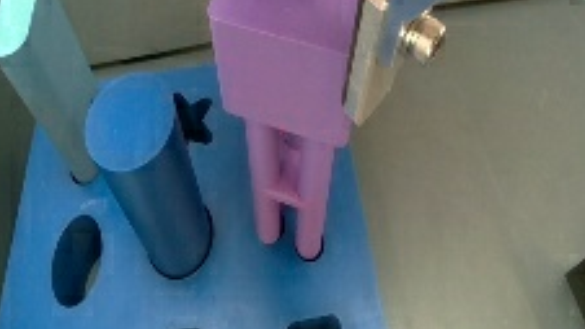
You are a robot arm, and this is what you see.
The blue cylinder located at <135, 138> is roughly 0.036 metres across.
